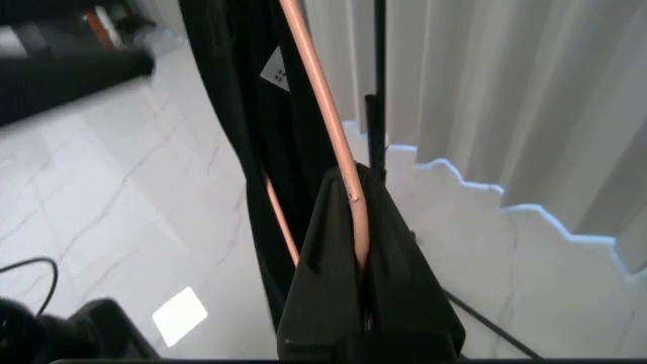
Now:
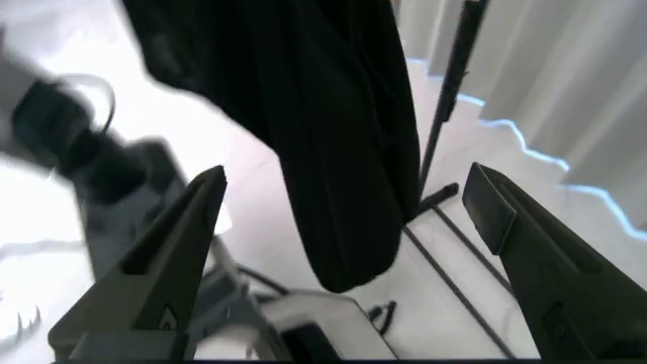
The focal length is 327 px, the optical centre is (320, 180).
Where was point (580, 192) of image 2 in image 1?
[519, 210]
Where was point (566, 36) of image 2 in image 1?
[463, 86]
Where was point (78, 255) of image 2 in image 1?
out of view
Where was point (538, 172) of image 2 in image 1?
[479, 200]
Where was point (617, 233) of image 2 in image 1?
[560, 240]
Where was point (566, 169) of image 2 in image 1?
[502, 191]
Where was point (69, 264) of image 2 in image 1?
out of view
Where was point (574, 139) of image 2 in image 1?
[499, 166]
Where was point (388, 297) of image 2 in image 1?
out of view
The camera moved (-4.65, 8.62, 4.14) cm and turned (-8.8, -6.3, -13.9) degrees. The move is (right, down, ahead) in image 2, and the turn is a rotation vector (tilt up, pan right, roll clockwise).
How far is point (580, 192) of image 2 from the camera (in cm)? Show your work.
Same point in image 1: (519, 210)
Lens distortion: too large to triangulate
Depth by eye ~ 113.0 cm
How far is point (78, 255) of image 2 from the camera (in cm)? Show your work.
Same point in image 1: out of view, so can't triangulate
Depth by eye ~ 110.7 cm
